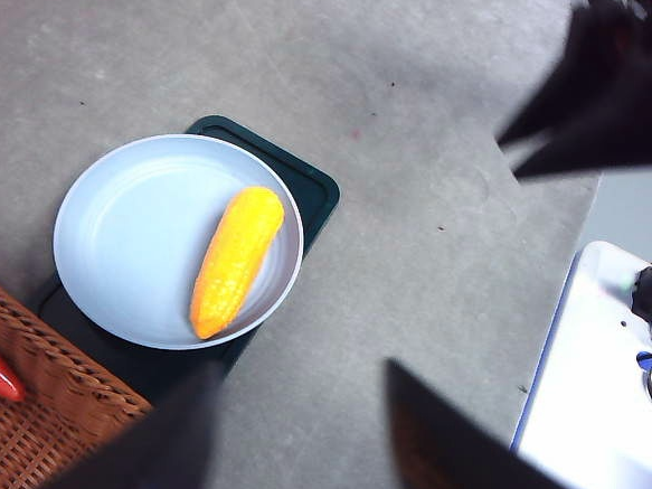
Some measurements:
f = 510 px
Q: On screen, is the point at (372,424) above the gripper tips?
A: no
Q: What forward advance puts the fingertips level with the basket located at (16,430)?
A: about 0.190 metres
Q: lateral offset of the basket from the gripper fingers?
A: left by 0.204 metres
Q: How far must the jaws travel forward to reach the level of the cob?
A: about 0.290 metres
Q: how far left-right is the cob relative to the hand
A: left by 0.056 metres
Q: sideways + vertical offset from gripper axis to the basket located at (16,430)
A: left by 0.204 metres, down by 0.175 metres
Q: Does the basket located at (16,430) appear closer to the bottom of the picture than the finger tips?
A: yes
